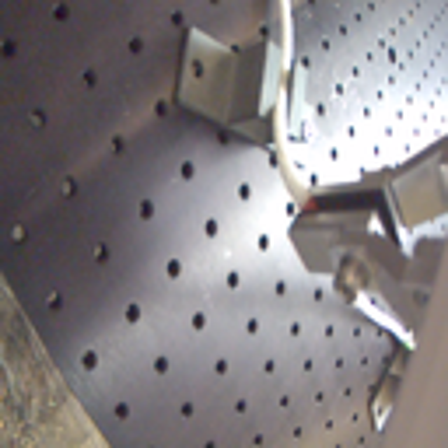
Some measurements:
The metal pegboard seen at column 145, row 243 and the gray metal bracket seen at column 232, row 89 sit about 0.071 metres from each other.
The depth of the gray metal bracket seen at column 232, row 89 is 0.178 metres.
